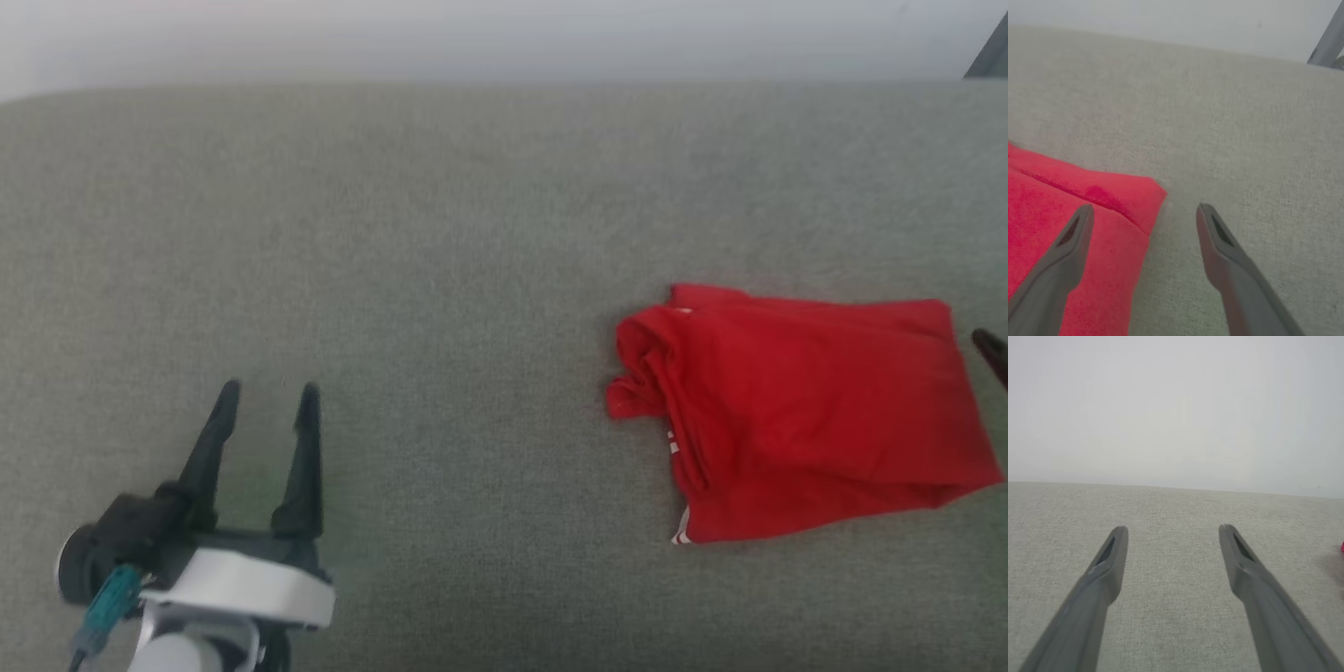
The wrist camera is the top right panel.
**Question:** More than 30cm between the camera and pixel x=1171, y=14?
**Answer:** Yes.

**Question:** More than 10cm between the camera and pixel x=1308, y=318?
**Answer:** Yes.

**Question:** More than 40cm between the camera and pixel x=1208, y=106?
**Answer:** No.

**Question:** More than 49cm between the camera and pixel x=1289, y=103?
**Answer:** No.

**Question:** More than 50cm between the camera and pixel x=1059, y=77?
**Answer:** No.

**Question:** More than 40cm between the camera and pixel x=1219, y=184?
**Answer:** No.

